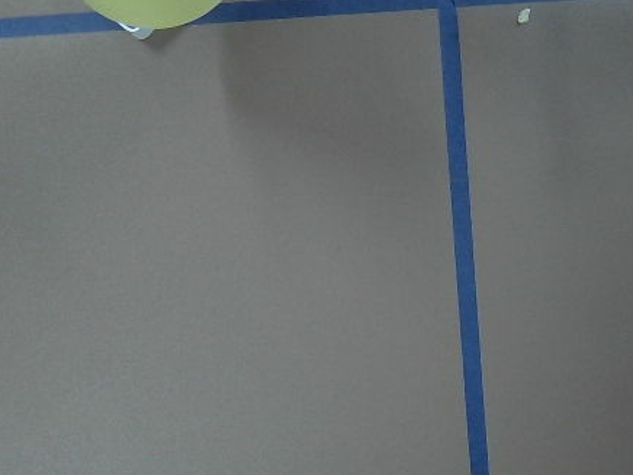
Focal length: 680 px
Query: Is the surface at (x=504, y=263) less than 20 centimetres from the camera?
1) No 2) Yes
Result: 1
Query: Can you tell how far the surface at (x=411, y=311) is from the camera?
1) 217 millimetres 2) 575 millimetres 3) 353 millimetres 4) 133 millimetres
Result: 3
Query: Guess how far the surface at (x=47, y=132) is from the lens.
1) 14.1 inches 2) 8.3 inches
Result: 1
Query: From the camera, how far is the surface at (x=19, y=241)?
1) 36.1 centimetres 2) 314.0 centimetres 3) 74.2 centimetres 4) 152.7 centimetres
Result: 1
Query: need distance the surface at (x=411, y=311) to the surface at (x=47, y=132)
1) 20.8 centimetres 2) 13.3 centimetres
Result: 1
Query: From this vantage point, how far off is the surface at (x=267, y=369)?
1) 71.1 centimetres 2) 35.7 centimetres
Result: 2
